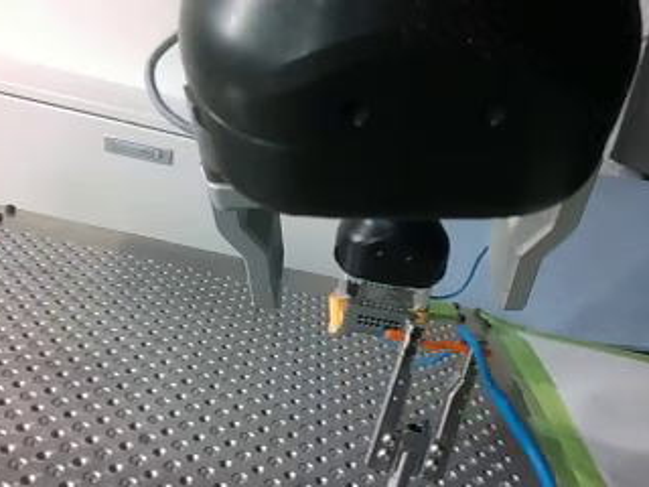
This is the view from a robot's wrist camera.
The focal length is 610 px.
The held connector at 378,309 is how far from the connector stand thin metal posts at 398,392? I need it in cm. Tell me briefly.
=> Around 16.8cm.
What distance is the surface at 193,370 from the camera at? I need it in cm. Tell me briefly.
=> Depth: 46.4cm.
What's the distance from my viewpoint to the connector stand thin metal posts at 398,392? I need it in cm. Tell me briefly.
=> It's about 22.9cm away.
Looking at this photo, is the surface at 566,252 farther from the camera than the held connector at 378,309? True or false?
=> True.
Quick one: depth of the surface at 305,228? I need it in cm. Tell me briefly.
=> 116.6cm or so.
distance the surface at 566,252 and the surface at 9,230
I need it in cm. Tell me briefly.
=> That's roughly 72.3cm.
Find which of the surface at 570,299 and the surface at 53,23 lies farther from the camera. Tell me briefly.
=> It's the surface at 53,23.
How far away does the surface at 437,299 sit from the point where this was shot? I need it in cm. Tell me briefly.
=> Somewhere near 70.6cm.
